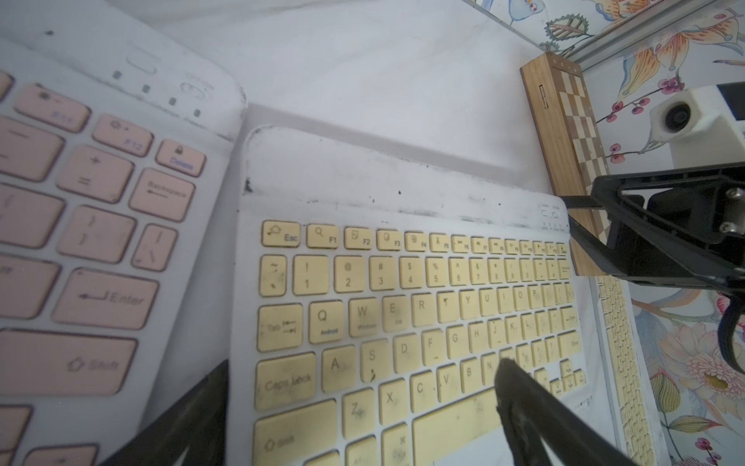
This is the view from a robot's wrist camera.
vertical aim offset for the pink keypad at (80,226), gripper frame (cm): up by 5.4
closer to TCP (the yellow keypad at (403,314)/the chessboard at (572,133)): yellow keypad
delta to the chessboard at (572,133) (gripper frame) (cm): right by 22.6 / up by 4.4 / forward by 24.0
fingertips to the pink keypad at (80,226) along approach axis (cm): 0.7
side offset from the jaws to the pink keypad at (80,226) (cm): left by 8.6
